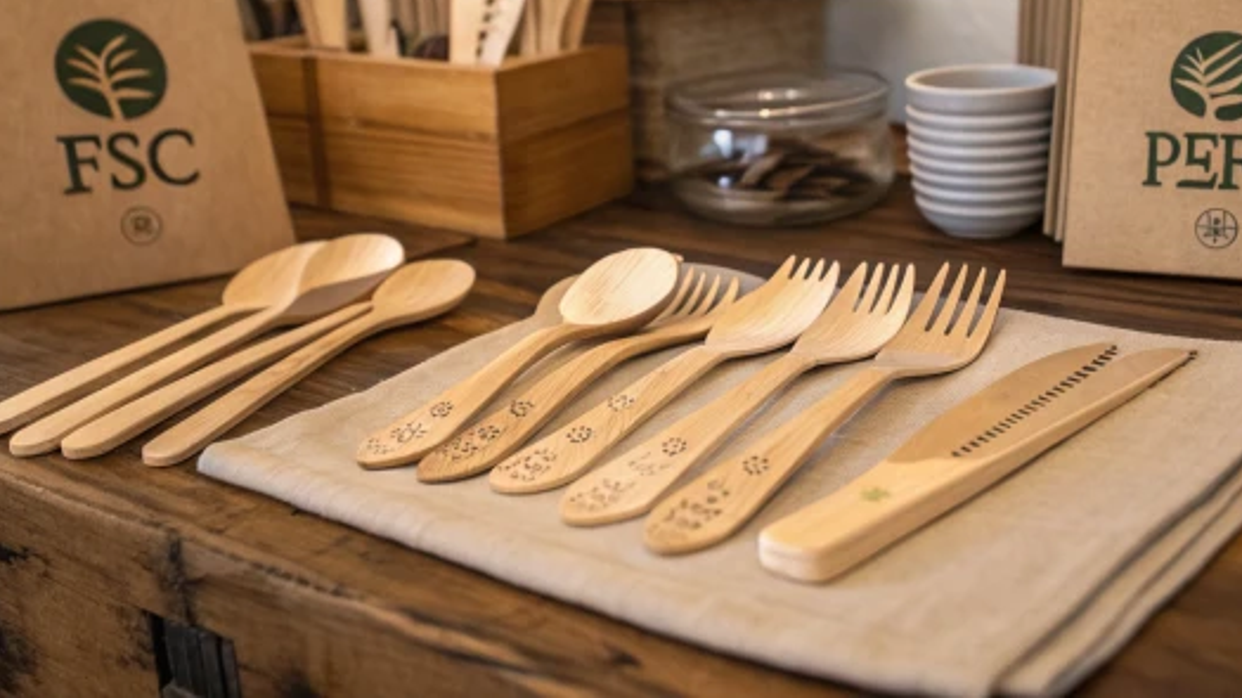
In terms of depth, which comes first from the camera: the kraft paper bag near (91, 102) or the wooden knife?
1) the kraft paper bag
2) the wooden knife
=> 2
Tell me the distance between the wooden knife near (959, 457) and the kraft paper bag near (91, 102).
1) 3856 mm
2) 891 mm
3) 1854 mm
4) 429 mm
=> 4
What's the range from the camera to the spot at pixel (945, 126)?
1) 852 mm
2) 136 mm
3) 251 mm
4) 463 mm
=> 1
does the spot at pixel (448, 105) sit closer to the lens than the spot at pixel (209, 538) does
1) No
2) Yes
=> 1
440 mm — is the spot at pixel (117, 209) closer than that to the camera?
1) No
2) Yes
=> 1
